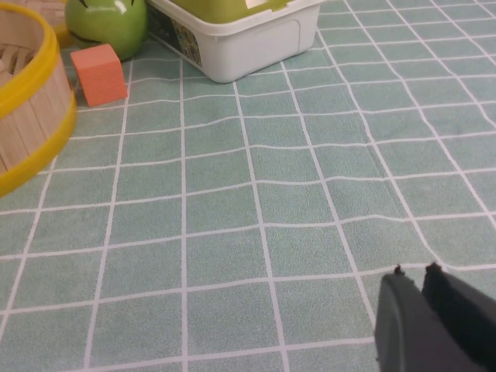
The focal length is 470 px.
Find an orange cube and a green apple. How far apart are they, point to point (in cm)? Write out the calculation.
Orange cube: at (98, 73), depth ≈ 38.1 cm
Green apple: at (107, 24), depth ≈ 40.3 cm
Offset in the image plane ≈ 4.8 cm
Depth offset = 40.3 − 38.1 = 2.2 cm
Distance = √(offset in the image plane² + depth offset²) = √(4.8² + 2.2²) = 5.3 cm
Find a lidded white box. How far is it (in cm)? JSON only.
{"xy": [247, 43], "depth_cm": 39.0}
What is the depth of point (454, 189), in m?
0.305
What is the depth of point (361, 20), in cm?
50.0
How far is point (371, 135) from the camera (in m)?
0.352
